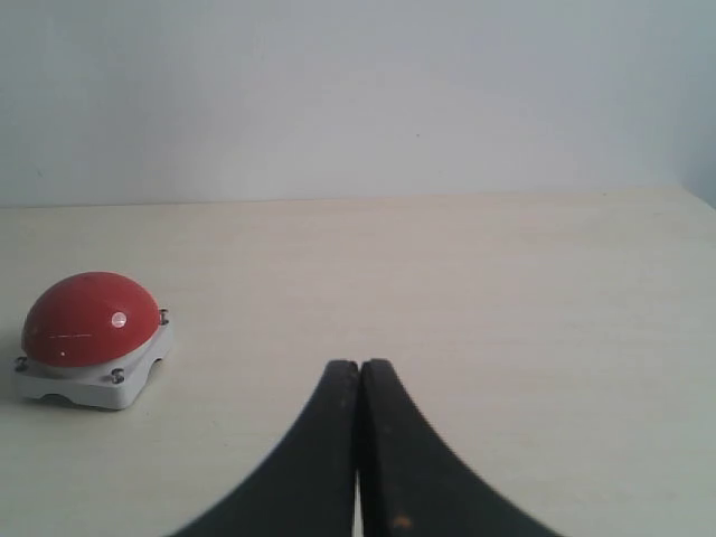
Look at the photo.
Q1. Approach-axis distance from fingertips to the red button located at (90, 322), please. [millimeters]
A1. 240 millimetres

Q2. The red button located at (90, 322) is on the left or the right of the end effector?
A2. Left

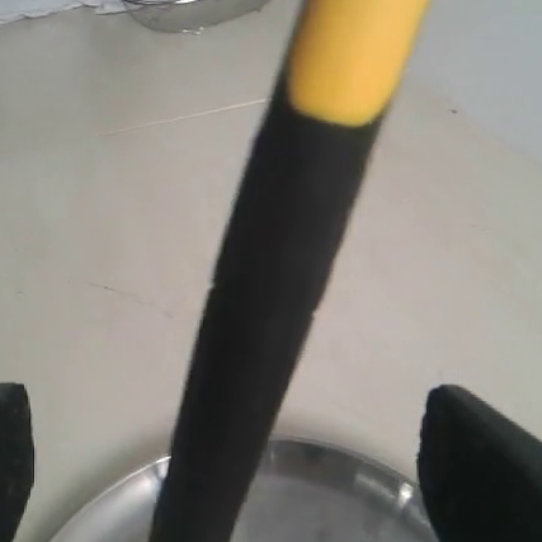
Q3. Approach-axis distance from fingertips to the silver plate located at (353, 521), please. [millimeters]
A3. 177 millimetres

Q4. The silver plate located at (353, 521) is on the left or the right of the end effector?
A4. Right

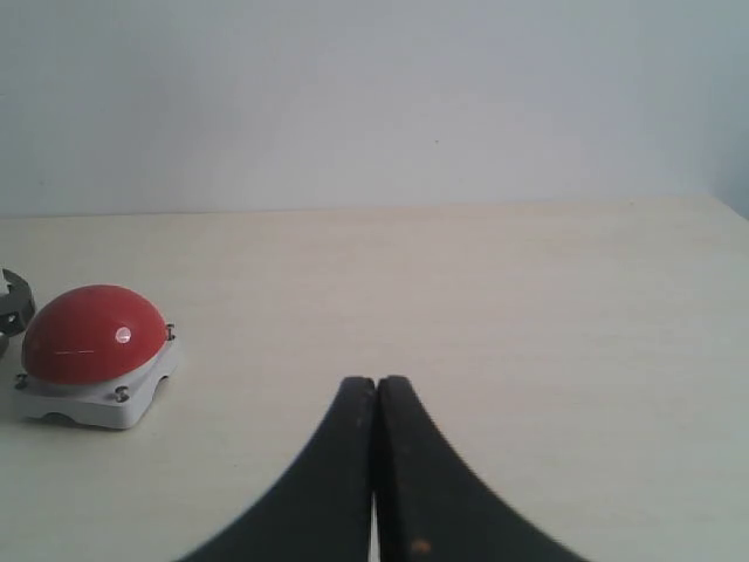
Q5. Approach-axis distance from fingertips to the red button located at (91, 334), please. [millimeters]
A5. 241 millimetres

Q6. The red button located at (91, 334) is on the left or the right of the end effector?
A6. Left

